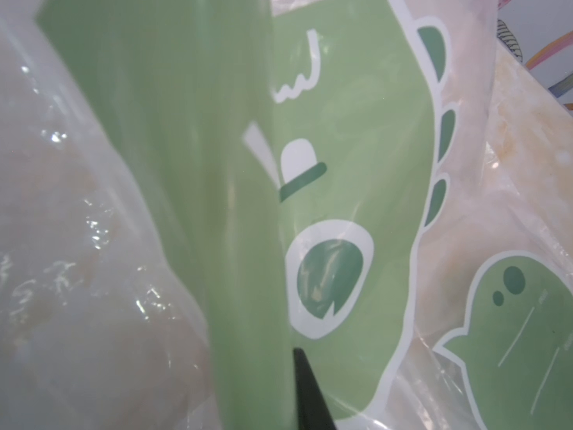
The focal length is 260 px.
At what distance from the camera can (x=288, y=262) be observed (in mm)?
102

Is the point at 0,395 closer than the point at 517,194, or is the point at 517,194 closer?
the point at 0,395

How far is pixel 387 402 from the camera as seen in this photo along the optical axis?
12.5cm

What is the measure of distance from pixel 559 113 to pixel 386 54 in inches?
9.66

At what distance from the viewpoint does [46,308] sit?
0.105m

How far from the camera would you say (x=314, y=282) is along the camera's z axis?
103 millimetres

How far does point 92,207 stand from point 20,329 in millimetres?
52

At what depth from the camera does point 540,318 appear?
0.504 ft

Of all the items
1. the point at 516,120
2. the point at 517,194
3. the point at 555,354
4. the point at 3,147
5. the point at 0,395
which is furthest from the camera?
the point at 516,120

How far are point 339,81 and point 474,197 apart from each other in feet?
0.448

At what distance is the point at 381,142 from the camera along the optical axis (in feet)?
0.345

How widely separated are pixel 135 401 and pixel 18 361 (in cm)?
4.6

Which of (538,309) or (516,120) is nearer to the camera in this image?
(538,309)

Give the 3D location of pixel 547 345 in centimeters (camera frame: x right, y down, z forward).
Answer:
(14.5, 6.8, 14.9)

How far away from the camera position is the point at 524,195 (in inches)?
7.62

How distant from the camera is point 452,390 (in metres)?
0.133

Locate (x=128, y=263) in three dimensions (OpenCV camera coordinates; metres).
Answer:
(-0.072, 0.020, 0.117)

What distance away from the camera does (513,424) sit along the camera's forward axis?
0.133 m

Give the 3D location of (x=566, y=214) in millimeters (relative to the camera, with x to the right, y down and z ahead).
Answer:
(206, 0, 198)

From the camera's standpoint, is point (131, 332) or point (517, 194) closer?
point (131, 332)

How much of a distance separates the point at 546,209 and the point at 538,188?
0.016 m

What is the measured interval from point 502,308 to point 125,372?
19.3 cm

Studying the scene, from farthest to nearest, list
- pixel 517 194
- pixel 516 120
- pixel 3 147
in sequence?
pixel 516 120
pixel 517 194
pixel 3 147
